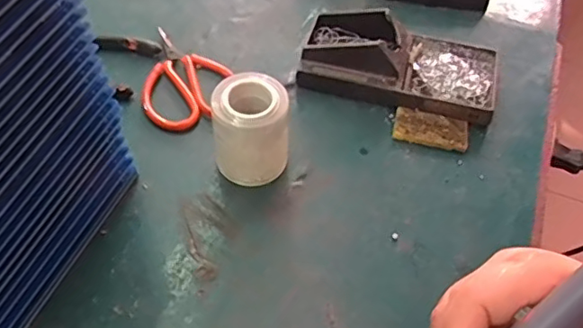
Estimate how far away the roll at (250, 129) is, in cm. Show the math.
Opposite edges: (250, 71), (250, 186)
Physical size ~ 8.0 cm
Size in pixels = 186 - 71 = 115 px
Focal length ~ 570 px
Depth = focal length * physical size / size in pixels = 570 * 8.0 / 115 = 39.7 cm
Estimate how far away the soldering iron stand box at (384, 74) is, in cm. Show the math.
Opposite edges: (305, 41), (497, 82)
Physical size ~ 16.4 cm
Size in pixels = sqrt((497 - 305)**2 + (82 - 41)**2) = 196 px
Depth = focal length * physical size / size in pixels = 570 * 16.4 / 196 = 47.7 cm
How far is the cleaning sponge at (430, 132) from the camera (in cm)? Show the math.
Opposite edges: (393, 121), (468, 136)
Physical size ~ 6.1 cm
Size in pixels = sqrt((468 - 393)**2 + (136 - 121)**2) = 76 px
Depth = focal length * physical size / size in pixels = 570 * 6.1 / 76 = 45.8 cm
